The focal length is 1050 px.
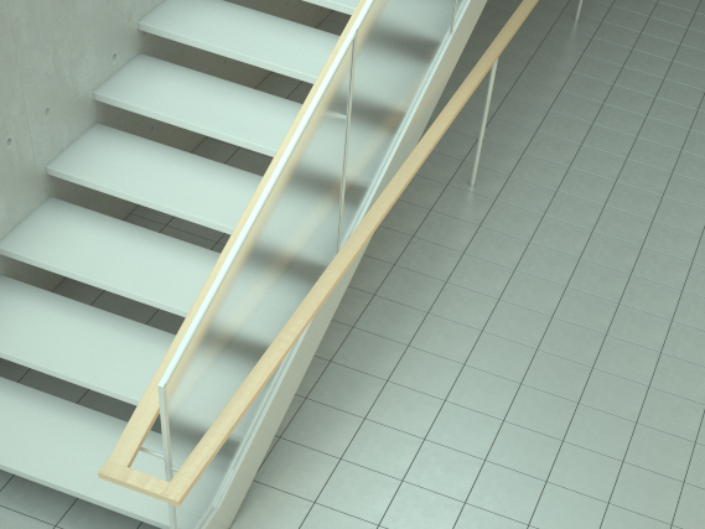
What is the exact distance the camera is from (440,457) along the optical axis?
520 centimetres

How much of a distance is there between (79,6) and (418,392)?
239cm

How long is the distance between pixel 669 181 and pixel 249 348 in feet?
13.5

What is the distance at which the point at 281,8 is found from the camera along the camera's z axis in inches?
318

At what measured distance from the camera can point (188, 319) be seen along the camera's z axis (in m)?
4.19

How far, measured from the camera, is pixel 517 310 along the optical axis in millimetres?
6237

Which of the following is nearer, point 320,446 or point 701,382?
point 320,446

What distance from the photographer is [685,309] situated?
6.41 meters

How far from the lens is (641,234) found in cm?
700

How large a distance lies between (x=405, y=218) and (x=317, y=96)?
8.06ft

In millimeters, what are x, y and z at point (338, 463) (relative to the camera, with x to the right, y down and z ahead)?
(-74, 919, 5101)

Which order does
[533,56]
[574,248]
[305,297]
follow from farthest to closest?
[533,56] → [574,248] → [305,297]

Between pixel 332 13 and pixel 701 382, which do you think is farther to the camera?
pixel 332 13

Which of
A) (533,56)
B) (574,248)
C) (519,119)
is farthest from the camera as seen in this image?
(533,56)

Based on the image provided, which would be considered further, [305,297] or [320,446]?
[320,446]

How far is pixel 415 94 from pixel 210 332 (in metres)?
2.26

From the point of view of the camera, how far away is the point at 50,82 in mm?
5620

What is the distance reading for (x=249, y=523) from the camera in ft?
15.5

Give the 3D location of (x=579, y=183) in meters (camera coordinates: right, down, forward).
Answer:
(1.48, -0.50, 7.41)

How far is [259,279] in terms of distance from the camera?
436cm

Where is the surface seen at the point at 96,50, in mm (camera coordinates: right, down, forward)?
(-1258, -980, 5954)

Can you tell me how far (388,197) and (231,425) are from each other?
5.71 feet

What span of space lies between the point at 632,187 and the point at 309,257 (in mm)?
3311
